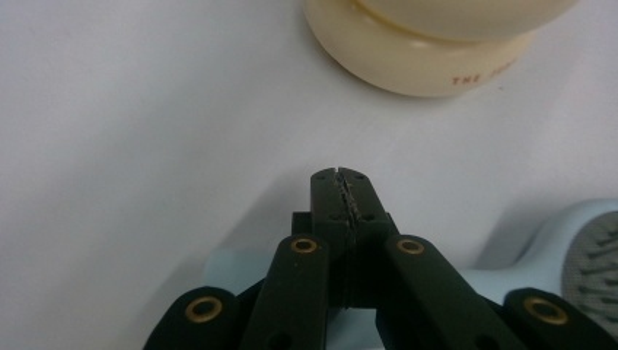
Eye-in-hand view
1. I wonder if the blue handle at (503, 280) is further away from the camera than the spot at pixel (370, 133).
no
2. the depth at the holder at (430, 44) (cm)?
It's roughly 10.8 centimeters from the lens.
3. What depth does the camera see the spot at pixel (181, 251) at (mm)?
I'd say 109 millimeters.
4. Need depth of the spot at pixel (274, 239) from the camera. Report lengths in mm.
Depth: 113 millimeters.
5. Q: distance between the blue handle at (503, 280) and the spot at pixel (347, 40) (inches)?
Looks like 3.9 inches.
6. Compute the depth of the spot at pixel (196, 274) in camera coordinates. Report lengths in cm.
Around 10.7 centimeters.
